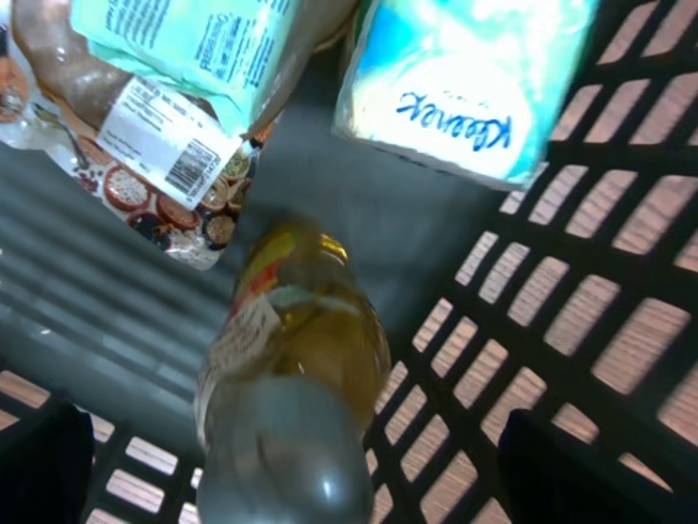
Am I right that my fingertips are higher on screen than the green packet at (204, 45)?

No

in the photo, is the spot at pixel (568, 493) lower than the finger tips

Yes

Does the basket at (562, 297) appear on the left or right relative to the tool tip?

Right

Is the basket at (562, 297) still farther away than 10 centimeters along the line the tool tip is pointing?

No

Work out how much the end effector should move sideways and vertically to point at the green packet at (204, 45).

2.9 centimeters to the left / 6.8 centimeters up

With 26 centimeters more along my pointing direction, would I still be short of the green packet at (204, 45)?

No

